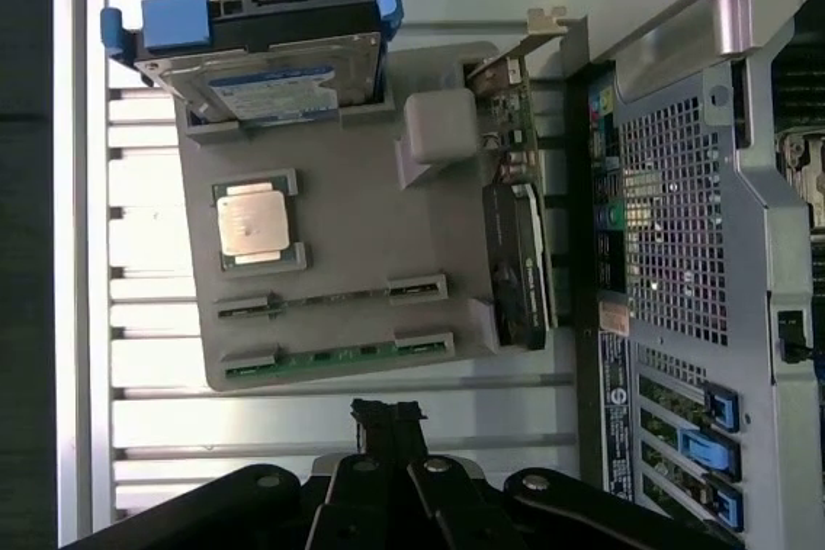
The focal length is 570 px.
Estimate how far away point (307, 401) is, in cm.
37.6
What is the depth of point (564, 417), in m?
0.377
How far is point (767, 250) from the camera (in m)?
0.215
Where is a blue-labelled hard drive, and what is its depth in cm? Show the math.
Position in the image: (254, 61)
Endpoints: (138, 69), (386, 43)
Span in pixels = √((386 − 138)² + (69 − 43)²) = 249 px
Physical span ≈ 10.5 cm
Distance = focal length × physical span ÷ span in pixels = 570 × 10.5 ÷ 249 = 24.0 cm
